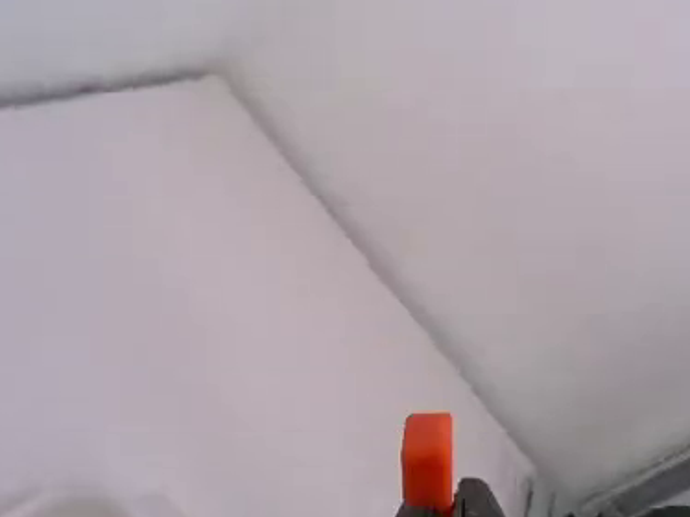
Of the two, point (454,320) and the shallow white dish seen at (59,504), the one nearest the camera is the shallow white dish seen at (59,504).
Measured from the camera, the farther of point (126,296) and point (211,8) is point (211,8).
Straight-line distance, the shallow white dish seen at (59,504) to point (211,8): 55 cm.
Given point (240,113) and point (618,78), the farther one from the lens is point (240,113).
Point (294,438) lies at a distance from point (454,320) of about 38 cm.
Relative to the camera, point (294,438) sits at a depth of 68 cm.
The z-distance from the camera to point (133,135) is 78 cm.
